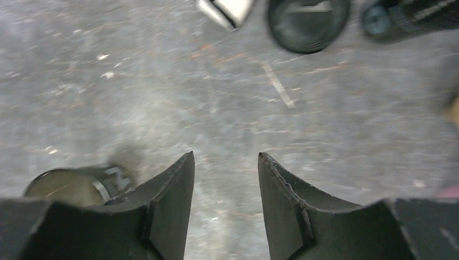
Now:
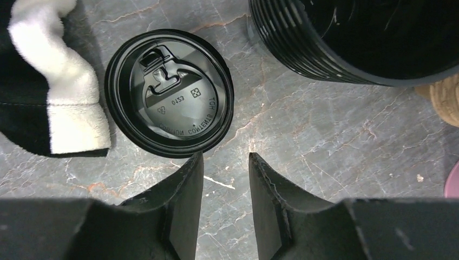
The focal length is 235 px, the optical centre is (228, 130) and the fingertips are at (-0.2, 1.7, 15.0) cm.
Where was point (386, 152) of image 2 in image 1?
[404, 147]
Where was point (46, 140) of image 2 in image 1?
out of view
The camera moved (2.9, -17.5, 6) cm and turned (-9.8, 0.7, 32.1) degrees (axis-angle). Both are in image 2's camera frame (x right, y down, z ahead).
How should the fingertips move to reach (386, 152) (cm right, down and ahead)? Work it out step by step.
In image 1: (404, 147)
Lens distortion: small
Without the rotation = (404, 147) rotated by (9.8, -0.7, -32.1) degrees = (377, 10)
Disparity in y = 10 − 152 = -142 px
Pixels from centre = 10 − 130 = -120 px
Depth = (focal length × move down − pixels from centre × move ahead) ÷ disparity = (235 × (-17.5) − (-120) × 6) ÷ (-142) = (-4112.5 − (-720)) ÷ (-142) = -3392.5 ÷ (-142) = 23.9 cm
Right of the camera = (x − centre x) × depth ÷ focal length = (386 − 228) × 23.9 ÷ 235 = 16.1 cm
Down from the camera = (y − centre y) × depth ÷ focal length = (152 − 130) × 23.9 ÷ 235 = 2.2 cm
From the fingertips = (right, down, depth) − fingertips = (16.1, 2.2, 23.9) − (-0.2, 1.7, 15.0) = (16.3, 0.5, 8.9) cm
Would closing now pinch that exact spot? no
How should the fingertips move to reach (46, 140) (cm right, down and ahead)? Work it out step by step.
In image 1: out of view, so can't triangulate
Estimated depth ≈ 17.4 cm
Right of the camera = (x − centre x) × depth ÷ focal length = (46 − 228) × 17.4 ÷ 235 = -13.5 cm
Down from the camera = (y − centre y) × depth ÷ focal length = (140 − 130) × 17.4 ÷ 235 = 0.7 cm
From the fingertips = (right, down, depth) − fingertips = (-13.5, 0.7, 17.4) − (-0.2, 1.7, 15.0) = (-13.3, -1.0, 2.4) cm
Would closing now pinch that exact spot? no
